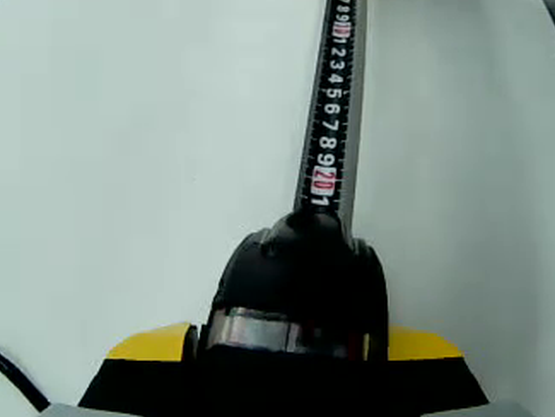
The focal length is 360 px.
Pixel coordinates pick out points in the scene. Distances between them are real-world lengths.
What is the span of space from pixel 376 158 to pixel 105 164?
15.0cm

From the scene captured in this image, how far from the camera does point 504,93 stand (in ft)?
0.620

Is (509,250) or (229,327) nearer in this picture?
(229,327)

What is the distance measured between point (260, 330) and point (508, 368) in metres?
0.138

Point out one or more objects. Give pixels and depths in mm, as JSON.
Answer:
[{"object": "blade", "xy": [335, 86], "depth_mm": 193}]

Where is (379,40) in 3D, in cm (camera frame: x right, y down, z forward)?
(6.6, -10.7, 20.8)

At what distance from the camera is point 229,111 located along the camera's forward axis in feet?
0.640

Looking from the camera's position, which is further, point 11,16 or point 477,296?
point 11,16

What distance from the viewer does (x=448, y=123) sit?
0.184 metres

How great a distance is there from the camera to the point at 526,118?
182mm

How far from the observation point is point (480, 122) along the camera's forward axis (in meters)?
0.183

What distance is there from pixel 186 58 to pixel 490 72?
0.200 m

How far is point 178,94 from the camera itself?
20.2 centimetres

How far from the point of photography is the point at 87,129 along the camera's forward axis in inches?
7.81

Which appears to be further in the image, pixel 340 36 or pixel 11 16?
pixel 11 16

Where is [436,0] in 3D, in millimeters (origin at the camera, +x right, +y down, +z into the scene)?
(120, -154, 221)

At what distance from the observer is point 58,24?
0.240 metres

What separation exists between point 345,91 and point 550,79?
15.8 centimetres
